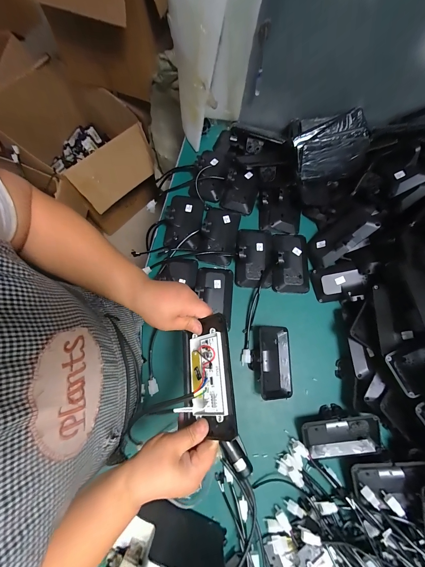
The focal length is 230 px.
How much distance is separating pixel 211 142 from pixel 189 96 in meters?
0.128

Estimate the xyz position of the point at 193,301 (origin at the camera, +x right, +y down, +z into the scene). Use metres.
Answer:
(-0.029, 0.028, 0.351)

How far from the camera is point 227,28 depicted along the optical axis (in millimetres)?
470

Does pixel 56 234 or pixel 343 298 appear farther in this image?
pixel 343 298

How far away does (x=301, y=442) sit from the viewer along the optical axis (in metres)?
0.495

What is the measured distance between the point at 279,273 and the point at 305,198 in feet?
0.776

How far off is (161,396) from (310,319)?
1.360 feet

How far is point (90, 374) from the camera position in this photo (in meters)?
0.269

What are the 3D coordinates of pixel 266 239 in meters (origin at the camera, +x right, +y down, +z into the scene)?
(0.143, -0.116, 0.614)

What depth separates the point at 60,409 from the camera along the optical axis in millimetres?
225

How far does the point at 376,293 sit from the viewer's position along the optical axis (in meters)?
0.499

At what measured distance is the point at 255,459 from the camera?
503 mm

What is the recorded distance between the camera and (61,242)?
1.084 ft

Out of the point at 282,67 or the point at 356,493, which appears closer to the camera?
the point at 356,493

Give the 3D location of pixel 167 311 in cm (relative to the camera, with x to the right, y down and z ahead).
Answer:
(-6.5, 4.2, 34.0)

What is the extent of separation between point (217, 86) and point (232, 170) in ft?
0.677

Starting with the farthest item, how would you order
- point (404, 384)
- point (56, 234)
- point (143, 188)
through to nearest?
1. point (143, 188)
2. point (404, 384)
3. point (56, 234)

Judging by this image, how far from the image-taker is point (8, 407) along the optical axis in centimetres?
18.4

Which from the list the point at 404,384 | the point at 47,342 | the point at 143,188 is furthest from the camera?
the point at 143,188

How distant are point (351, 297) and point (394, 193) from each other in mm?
250

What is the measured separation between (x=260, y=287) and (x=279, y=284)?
4.8cm

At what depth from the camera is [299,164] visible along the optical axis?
0.599 metres

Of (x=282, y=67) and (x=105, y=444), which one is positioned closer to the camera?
(x=105, y=444)
